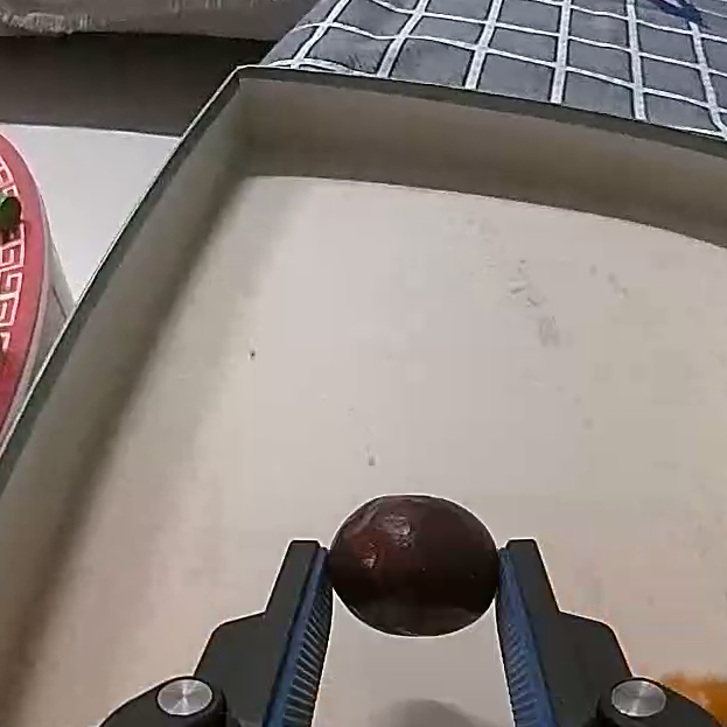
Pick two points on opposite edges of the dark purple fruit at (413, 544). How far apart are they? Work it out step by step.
Actual span ~ 2.3 cm
Edges: (413, 495), (413, 636)
Apparent span = 636 - 495 = 141 px
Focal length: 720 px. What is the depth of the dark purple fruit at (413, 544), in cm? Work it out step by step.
Depth = focal length * actual span / apparent span = 720 * 2.3 / 141 = 11.7 cm
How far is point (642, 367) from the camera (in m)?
0.208
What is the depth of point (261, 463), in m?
0.181
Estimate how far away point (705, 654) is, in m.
0.155
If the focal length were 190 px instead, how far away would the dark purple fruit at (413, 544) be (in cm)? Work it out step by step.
Depth = focal length * actual span / apparent span = 190 * 2.3 / 141 = 3.1 cm
